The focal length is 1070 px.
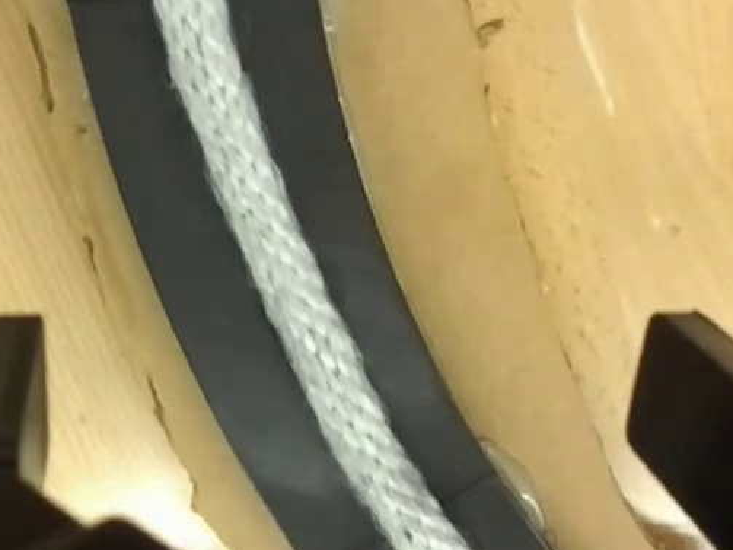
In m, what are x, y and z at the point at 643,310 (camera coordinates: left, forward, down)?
(-0.096, 0.407, 0.013)

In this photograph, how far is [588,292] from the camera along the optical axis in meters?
0.402

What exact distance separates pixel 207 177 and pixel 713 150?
18.2 cm

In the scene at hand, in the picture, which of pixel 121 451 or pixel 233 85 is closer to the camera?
pixel 233 85

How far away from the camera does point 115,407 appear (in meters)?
0.377

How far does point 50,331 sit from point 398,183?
132mm

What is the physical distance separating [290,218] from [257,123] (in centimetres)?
2.9

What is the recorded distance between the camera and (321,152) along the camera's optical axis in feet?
1.025

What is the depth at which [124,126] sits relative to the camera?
311 millimetres

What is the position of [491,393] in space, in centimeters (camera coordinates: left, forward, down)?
(-4.3, 39.4, 4.2)

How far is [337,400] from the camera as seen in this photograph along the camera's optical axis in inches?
13.21

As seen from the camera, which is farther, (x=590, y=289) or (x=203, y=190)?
(x=590, y=289)

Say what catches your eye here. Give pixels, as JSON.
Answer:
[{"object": "rope", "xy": [235, 139]}]

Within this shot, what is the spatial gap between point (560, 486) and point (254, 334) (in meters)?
0.143

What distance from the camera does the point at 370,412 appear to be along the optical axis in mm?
338

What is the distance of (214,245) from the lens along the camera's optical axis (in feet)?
1.059

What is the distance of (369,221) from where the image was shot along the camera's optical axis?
324 millimetres
